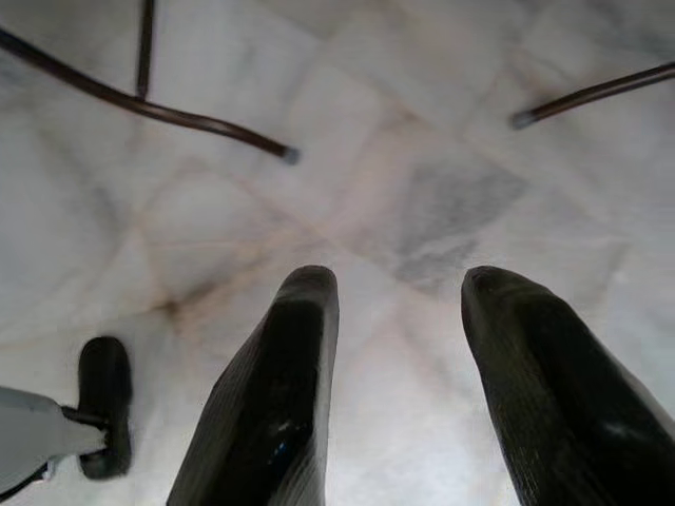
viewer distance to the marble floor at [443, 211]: 67.3 cm
